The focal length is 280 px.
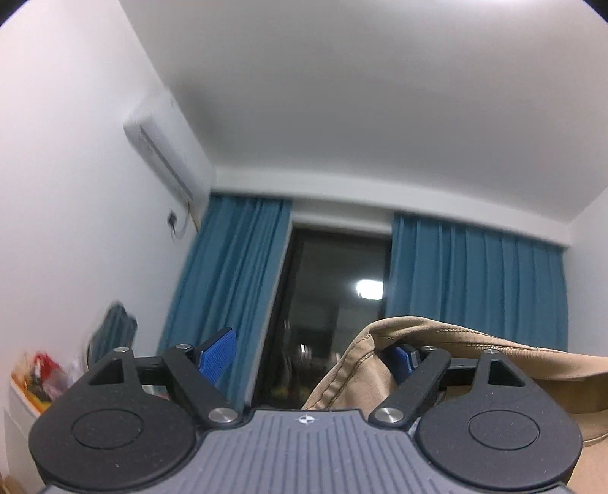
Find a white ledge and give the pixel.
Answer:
(22, 402)

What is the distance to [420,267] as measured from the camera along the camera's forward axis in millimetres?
1795

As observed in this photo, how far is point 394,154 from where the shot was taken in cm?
164.8

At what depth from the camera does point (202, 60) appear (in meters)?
1.188

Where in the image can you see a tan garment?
(453, 339)

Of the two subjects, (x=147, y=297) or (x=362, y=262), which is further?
(x=362, y=262)

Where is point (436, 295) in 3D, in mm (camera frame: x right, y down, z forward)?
(851, 208, 1709)

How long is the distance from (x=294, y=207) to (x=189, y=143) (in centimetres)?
92.8

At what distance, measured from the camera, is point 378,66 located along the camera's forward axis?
42.88 inches

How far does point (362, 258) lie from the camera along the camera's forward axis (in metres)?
2.107

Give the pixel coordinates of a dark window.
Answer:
(334, 304)

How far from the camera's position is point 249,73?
1269 millimetres

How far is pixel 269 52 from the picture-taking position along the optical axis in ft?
3.684

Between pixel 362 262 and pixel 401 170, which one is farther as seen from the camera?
pixel 362 262

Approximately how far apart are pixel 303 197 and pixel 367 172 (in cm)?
48.9

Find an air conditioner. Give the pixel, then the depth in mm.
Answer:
[167, 160], 1530 mm

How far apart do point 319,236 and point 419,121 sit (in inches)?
46.49

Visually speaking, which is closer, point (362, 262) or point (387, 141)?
point (387, 141)

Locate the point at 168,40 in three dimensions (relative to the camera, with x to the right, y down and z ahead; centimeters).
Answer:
(-74.5, -121.1, 104.2)

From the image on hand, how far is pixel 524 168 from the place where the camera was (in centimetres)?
135.4

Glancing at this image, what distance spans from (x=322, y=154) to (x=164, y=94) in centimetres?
109.4
